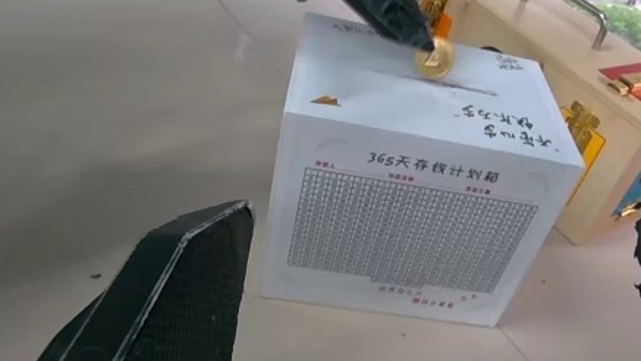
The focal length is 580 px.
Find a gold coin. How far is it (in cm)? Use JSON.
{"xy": [431, 65], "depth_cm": 34.5}
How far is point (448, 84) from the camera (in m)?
0.345
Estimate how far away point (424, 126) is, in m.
0.306
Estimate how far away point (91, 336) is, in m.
0.061
